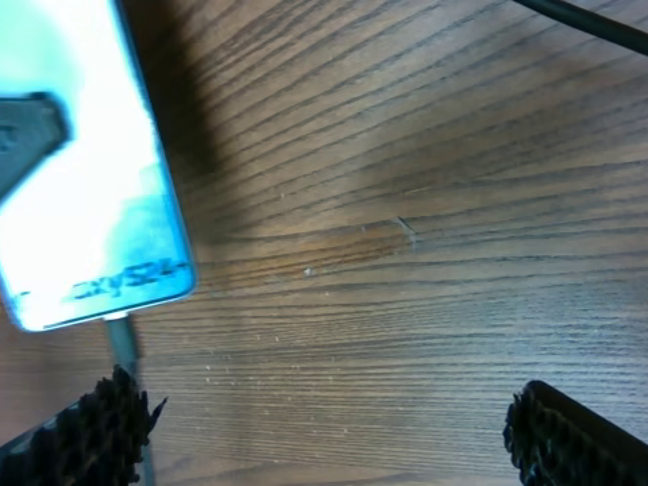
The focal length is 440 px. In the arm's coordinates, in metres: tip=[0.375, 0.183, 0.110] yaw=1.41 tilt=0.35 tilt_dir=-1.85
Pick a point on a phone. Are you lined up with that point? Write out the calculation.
Phone: at (84, 242)
Going straight down, the gripper lands at: (431, 225)
Error right in the picture ≈ -0.121 m
Error up in the picture ≈ 0.005 m (as if seen from straight overhead; perspective puts the point's pixel below the landing spot)
Picture right, in the arm's axes = (cos(yaw), sin(yaw)) = (cos(1.41), sin(1.41)) = (0.160, 0.987)
Picture up, in the arm's axes = (-sin(yaw), cos(yaw)) = (-0.987, 0.160)
Move = error right * picture right + error up * picture up = -0.121 * (0.160, 0.987) + 0.005 * (-0.987, 0.160) = (-0.024, -0.119) m
Goal = tip + move = (0.375, 0.183) + (-0.024, -0.119) = (0.351, 0.064) m
Distance to move = sqrt((-0.024)^2 + (-0.119)^2) = 0.121 m
Lined up (within 0.02 m)? 0.121 >= 0.02, so no
